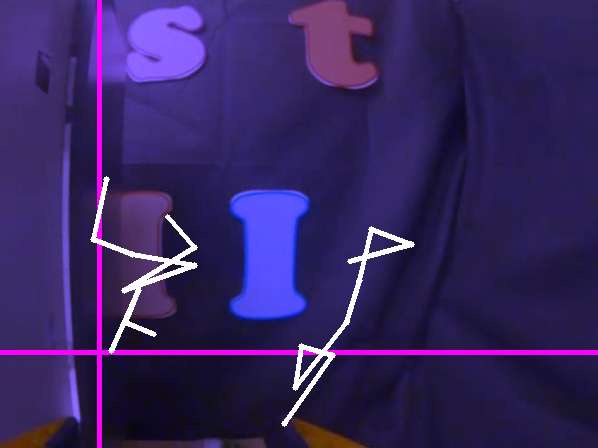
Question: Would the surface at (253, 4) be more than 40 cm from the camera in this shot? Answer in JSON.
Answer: {"value": true}

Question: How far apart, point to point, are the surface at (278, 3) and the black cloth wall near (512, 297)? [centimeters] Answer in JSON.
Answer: {"value_cm": 90.1}

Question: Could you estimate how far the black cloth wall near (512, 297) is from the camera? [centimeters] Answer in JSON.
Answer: {"value_cm": 73.8}

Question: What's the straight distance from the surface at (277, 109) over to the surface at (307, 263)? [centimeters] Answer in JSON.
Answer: {"value_cm": 39.4}

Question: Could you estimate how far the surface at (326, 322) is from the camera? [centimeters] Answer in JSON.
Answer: {"value_cm": 92.1}

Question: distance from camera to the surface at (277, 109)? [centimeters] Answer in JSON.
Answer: {"value_cm": 89.5}

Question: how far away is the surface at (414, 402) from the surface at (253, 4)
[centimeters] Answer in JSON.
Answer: {"value_cm": 117.3}

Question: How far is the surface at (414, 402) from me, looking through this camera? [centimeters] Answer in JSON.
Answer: {"value_cm": 92.7}

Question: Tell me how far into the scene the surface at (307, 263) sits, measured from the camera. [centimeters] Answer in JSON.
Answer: {"value_cm": 92.1}

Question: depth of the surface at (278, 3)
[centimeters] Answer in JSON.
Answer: {"value_cm": 89.3}

